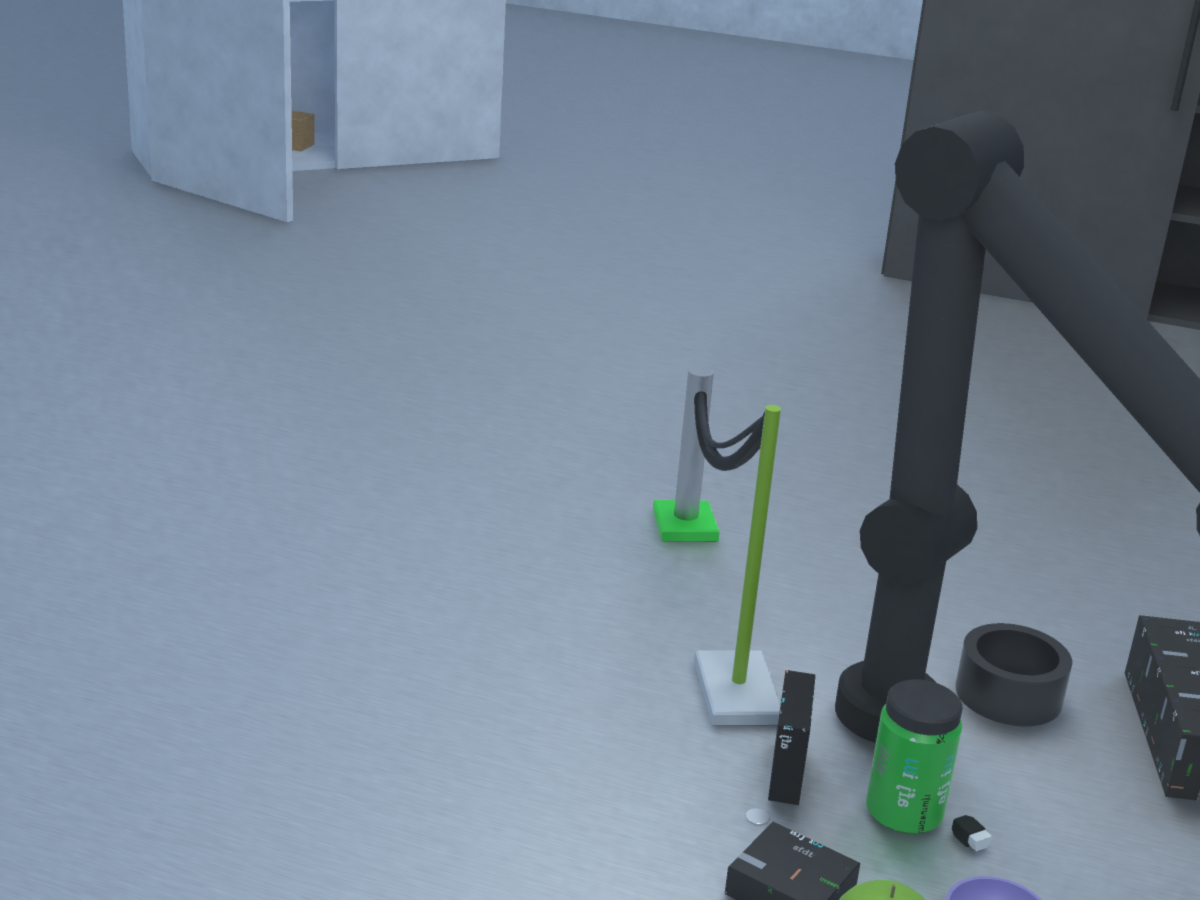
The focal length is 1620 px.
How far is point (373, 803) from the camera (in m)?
1.324
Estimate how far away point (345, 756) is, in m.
1.377
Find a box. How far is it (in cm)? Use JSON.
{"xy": [792, 737], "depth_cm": 133.0}
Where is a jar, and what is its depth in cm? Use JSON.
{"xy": [914, 756], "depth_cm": 129.5}
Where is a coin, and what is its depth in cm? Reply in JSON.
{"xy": [757, 817], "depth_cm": 133.8}
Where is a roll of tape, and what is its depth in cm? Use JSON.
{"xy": [1009, 689], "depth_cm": 146.9}
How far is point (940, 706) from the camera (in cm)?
130.1
